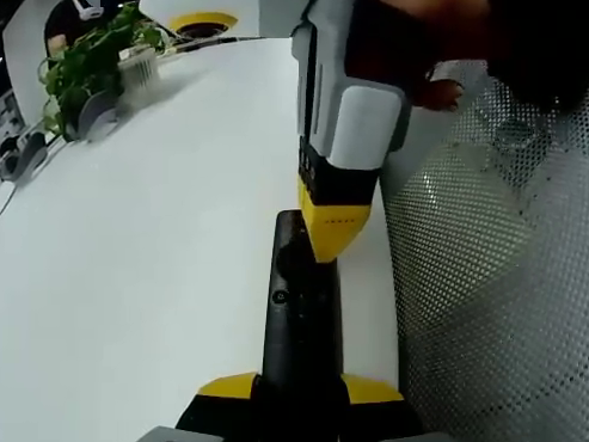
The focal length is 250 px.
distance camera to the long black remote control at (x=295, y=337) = 11.7 centimetres.
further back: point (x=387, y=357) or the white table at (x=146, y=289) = The white table at (x=146, y=289).
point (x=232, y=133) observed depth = 29.2 centimetres.
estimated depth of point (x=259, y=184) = 21.9 centimetres.
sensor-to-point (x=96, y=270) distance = 16.3 centimetres.
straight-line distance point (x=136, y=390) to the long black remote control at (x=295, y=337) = 10.6 centimetres.
